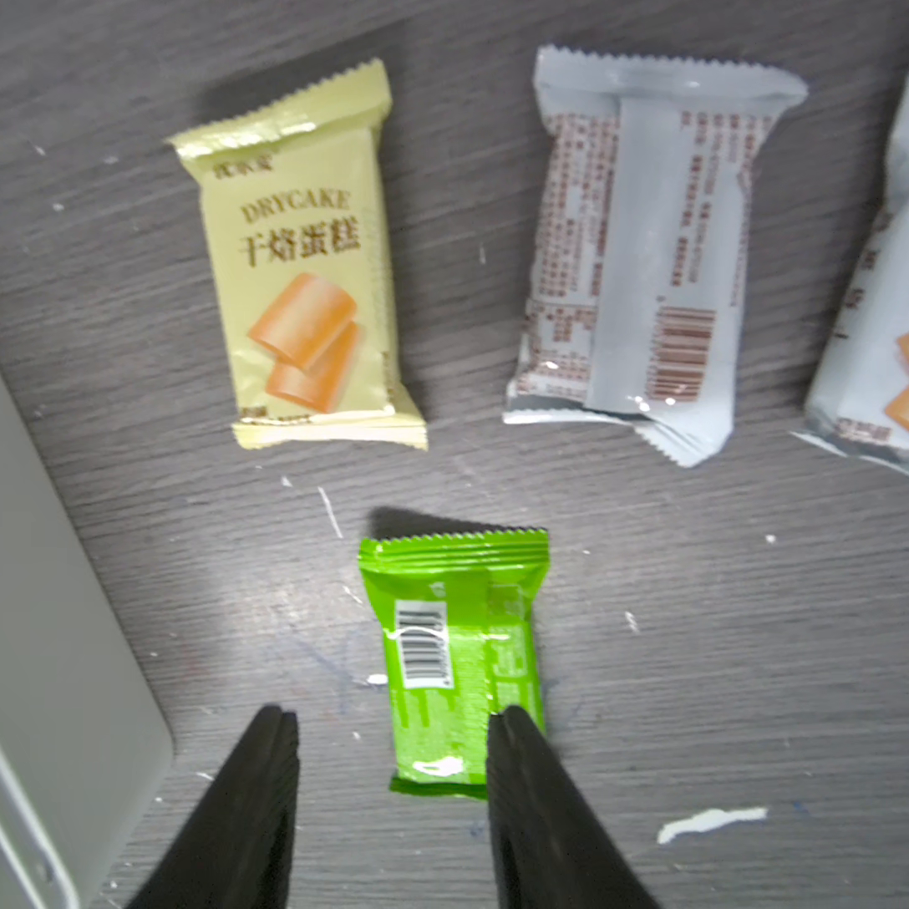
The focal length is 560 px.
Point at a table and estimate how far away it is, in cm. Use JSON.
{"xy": [845, 688], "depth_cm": 16.1}
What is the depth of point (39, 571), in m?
0.172
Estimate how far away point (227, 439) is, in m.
0.173
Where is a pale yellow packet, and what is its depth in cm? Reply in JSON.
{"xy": [307, 263], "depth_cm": 14.0}
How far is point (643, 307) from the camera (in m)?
0.131
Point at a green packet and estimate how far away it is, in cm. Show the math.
Position in the image: (453, 652)
Edge pixels: (451, 532), (473, 797)
Apparent size = √((473 - 451)² + (797 - 532)²) = 266 px
Physical size ≈ 7.9 cm
Distance from the camera = focal length × physical size / apparent size = 560 × 7.9 / 266 = 16.6 cm
